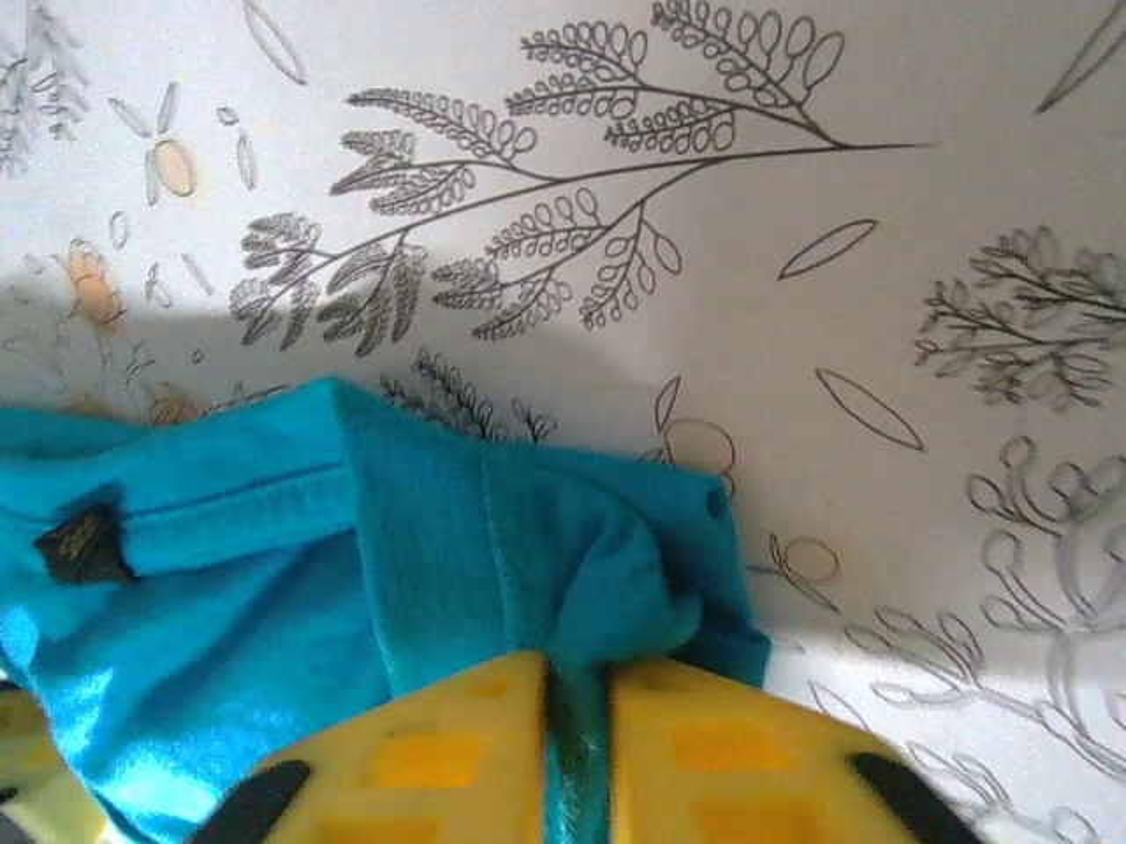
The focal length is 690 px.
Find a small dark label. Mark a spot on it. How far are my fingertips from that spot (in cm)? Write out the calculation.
Where the fingertips would meet: pixel (576, 682), depth ≈ 9.3 cm
Small dark label: pixel (83, 549), depth ≈ 12.3 cm
Forward = object depth - fingertip depth = 12.3 - 9.3 = 3.0 cm
Right of the fingertips ≈ -8.9 cm
Down from the fingertips ≈ -1.2 cm
Straight-line distance = sqrt(forward^2 + right^2 + down^2) = sqrt(3.0^2 + (-8.9)^2 + (-1.2)^2) = 9.5 cm
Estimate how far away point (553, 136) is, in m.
0.080
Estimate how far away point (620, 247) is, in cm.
8.2
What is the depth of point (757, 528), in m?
0.090
